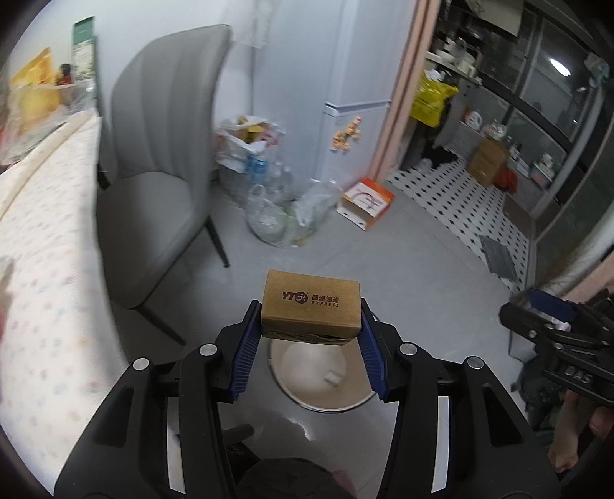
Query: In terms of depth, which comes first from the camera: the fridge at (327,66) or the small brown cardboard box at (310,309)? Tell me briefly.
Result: The small brown cardboard box is nearer.
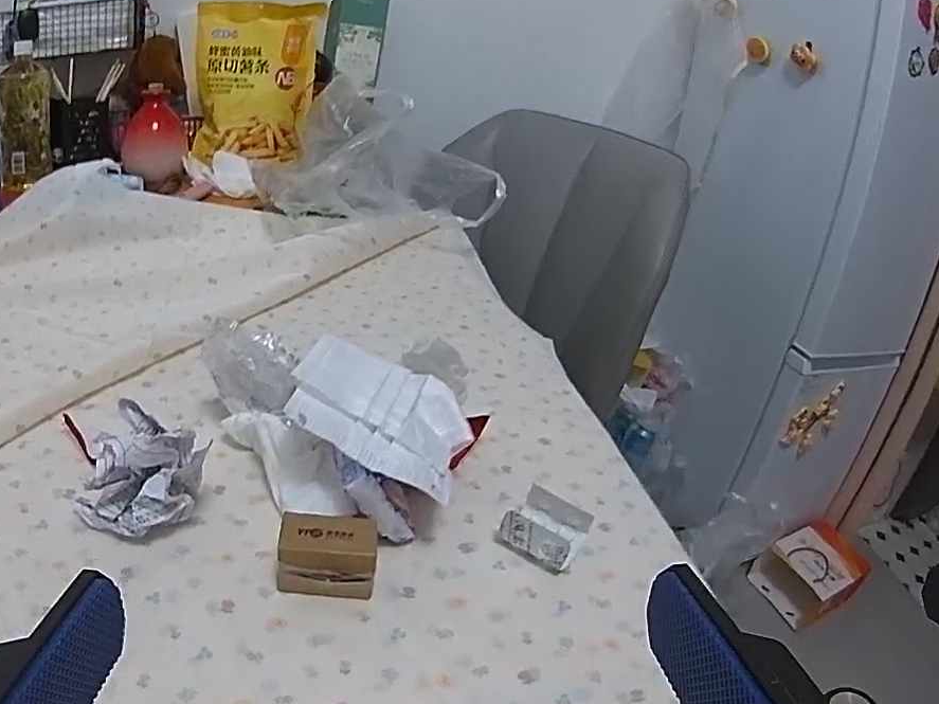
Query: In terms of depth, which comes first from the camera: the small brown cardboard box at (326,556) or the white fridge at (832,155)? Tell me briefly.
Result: The small brown cardboard box is nearer.
